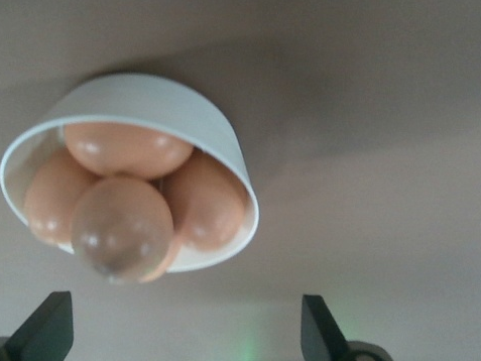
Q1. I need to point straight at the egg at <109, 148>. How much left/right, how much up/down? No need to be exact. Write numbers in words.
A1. Left three centimetres and up seven centimetres

